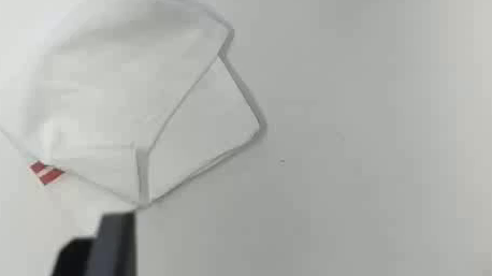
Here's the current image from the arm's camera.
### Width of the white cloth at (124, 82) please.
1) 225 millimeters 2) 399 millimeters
1

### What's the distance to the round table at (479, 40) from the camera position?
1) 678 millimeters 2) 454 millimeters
1

